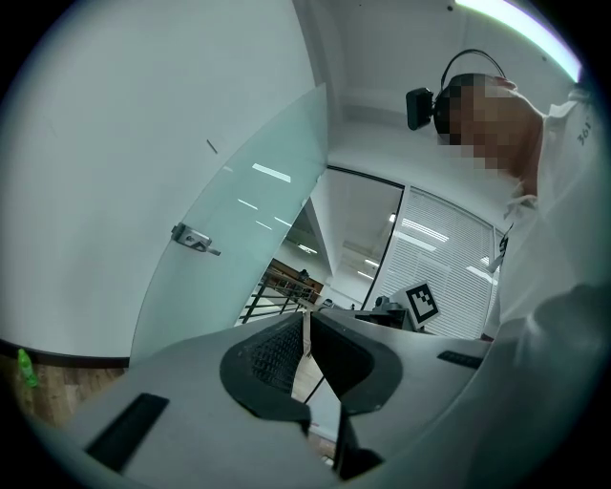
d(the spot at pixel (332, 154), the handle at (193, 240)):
166.1 cm
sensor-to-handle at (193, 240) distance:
49.2 cm
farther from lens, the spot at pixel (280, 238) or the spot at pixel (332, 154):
the spot at pixel (332, 154)
